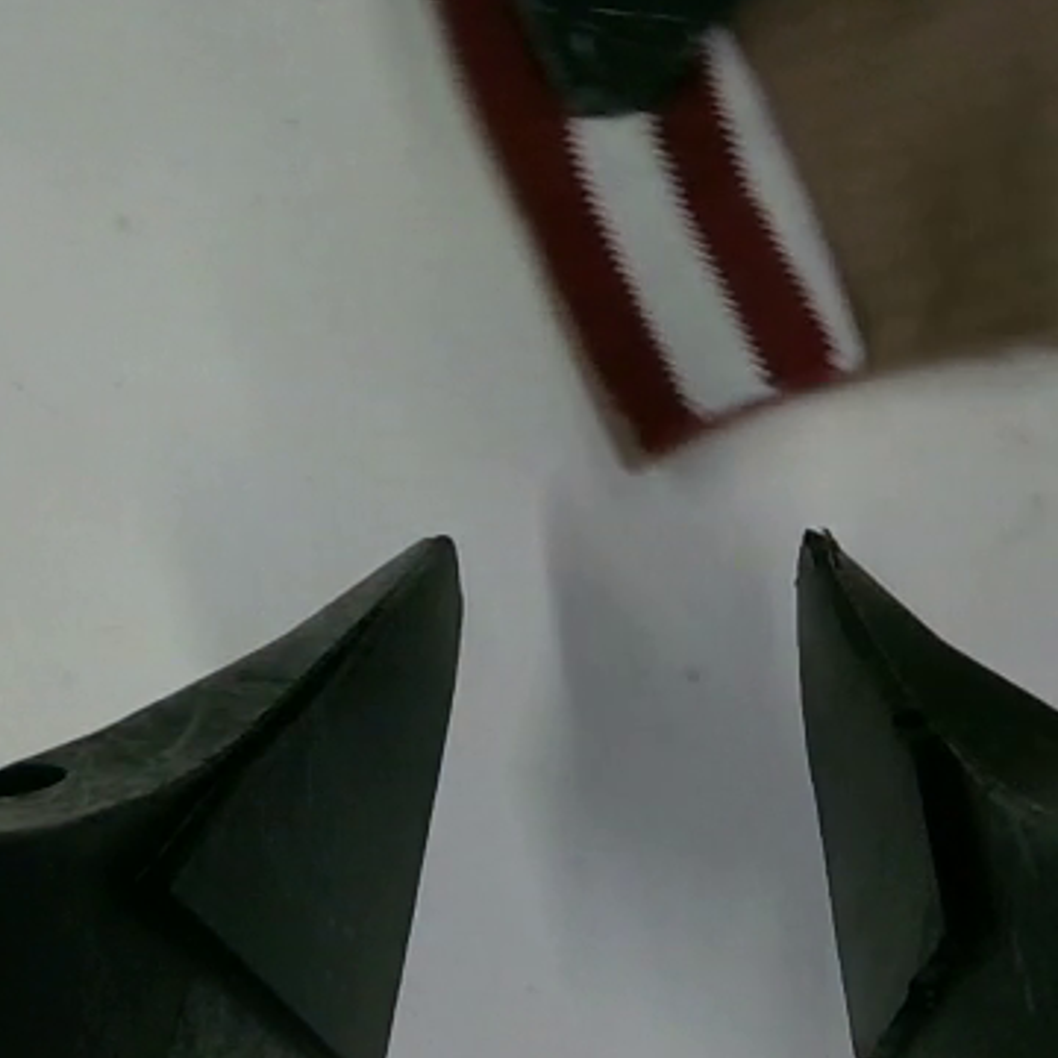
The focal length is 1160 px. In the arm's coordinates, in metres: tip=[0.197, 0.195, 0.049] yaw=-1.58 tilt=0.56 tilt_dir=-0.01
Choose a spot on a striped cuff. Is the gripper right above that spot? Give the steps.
Striped cuff: at (642, 254)
Going straight down, the gripper lands at: (634, 456)
Offset right in the picture: about 0.002 m
Offset up in the picture: about 0.033 m
Picture right, in the arm's axes = (cos(yaw), sin(yaw)) = (cos(-1.58), sin(-1.58)) = (-0.009, -1.000)
Picture up, in the arm's axes = (-sin(yaw), cos(yaw)) = (1.000, -0.009)
Move = offset right * picture right + offset up * picture up = 0.002 * (-0.009, -1.000) + 0.033 * (1.000, -0.009) = (0.033, -0.002) m
Goal = tip + move = (0.197, 0.195) + (0.033, -0.002) = (0.230, 0.193) m
Length of the move = sqrt(0.033^2 + (-0.002)^2) = 0.033 m
Lined up (within 0.02 m)? 0.033 >= 0.02, so no
